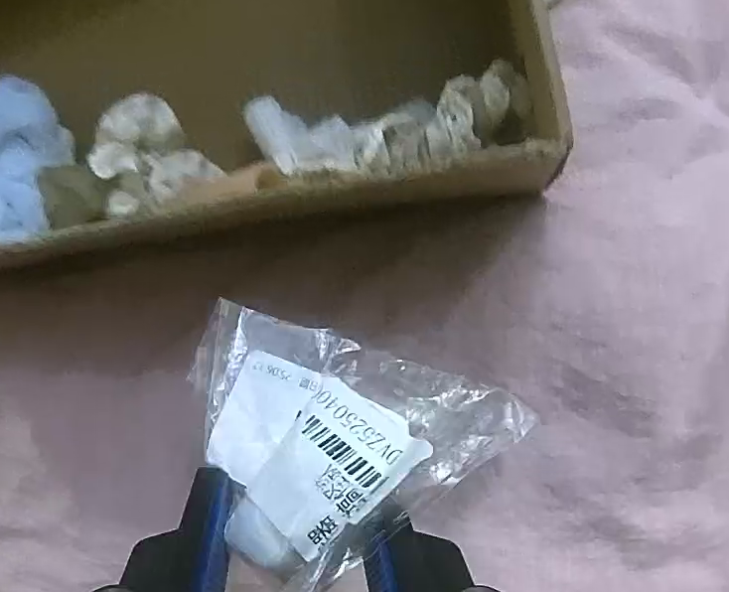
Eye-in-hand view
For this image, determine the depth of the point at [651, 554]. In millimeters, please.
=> 152 mm
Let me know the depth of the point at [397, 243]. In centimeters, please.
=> 21.4 cm
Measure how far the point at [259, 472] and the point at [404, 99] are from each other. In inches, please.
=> 6.5 in
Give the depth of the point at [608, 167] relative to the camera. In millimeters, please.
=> 210 mm
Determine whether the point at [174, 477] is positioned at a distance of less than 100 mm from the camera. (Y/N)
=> N
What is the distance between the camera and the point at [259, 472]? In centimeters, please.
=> 11.2 cm
